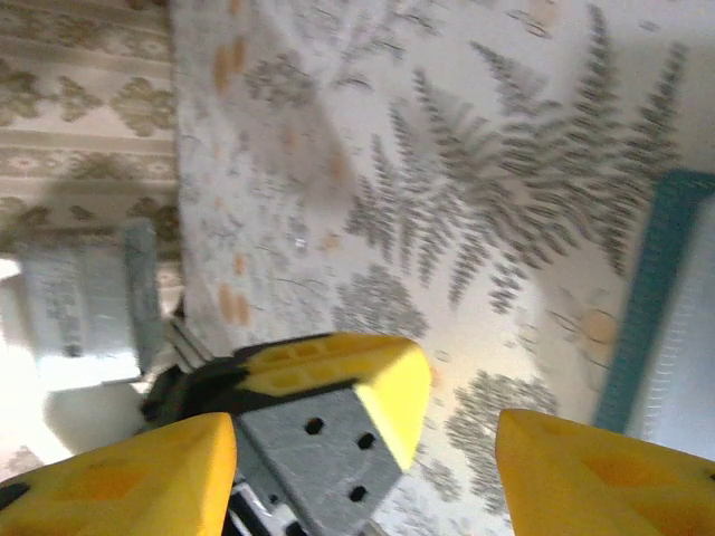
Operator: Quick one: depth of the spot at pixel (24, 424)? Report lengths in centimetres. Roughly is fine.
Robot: 50 centimetres
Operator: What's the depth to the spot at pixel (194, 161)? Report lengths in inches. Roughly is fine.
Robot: 17 inches
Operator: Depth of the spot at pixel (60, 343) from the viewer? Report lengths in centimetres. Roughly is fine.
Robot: 11 centimetres
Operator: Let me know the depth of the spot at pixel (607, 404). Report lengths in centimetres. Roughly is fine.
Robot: 13 centimetres
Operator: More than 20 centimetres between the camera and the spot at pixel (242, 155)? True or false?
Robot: true
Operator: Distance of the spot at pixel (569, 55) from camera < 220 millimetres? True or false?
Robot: true
